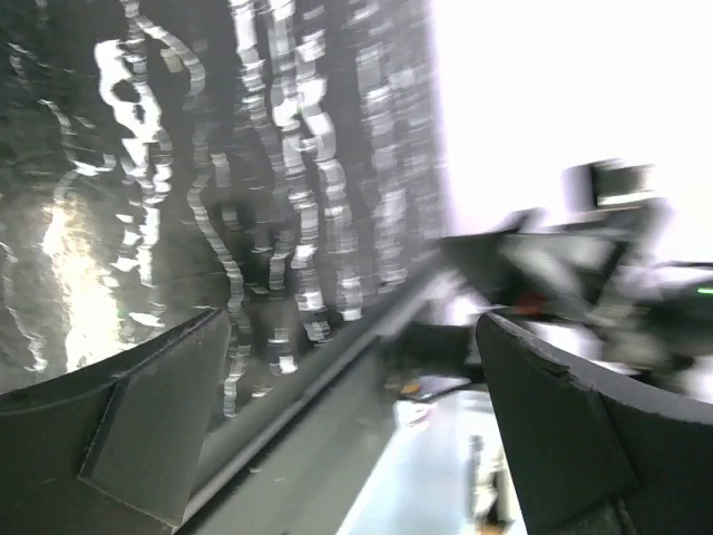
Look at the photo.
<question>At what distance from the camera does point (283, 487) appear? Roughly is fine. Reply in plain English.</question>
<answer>The depth is 299 millimeters.</answer>
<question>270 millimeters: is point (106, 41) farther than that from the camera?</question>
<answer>No</answer>
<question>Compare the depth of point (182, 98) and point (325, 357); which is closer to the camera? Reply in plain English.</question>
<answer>Pretty sure it's point (182, 98).</answer>
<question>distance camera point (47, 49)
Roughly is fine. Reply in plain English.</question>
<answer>I'd say 168 millimeters.</answer>
